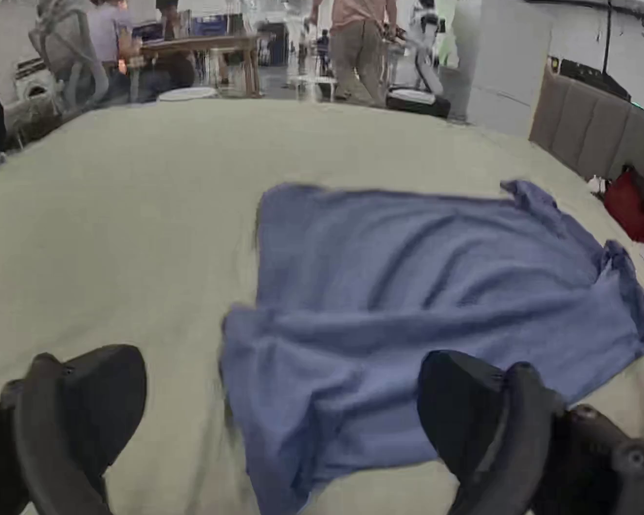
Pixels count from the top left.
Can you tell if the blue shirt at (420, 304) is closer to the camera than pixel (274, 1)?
yes
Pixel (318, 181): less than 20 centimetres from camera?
no
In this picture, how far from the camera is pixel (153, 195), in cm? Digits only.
34
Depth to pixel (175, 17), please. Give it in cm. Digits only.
143
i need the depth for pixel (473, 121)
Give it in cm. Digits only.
270
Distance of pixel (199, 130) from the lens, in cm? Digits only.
56
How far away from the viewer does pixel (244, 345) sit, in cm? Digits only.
20
